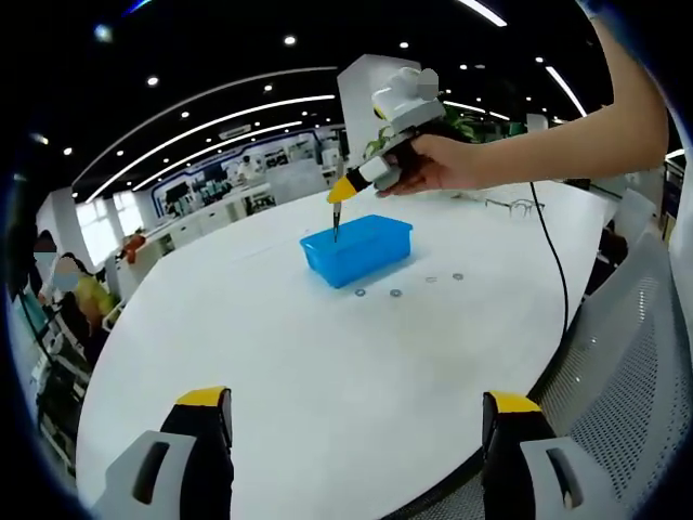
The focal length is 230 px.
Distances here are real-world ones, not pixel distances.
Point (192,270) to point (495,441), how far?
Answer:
roughly 743 mm
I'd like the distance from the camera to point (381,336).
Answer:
roughly 251 mm
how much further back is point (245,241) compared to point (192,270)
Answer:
roughly 106 mm
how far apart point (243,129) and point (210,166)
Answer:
roughly 1112 mm
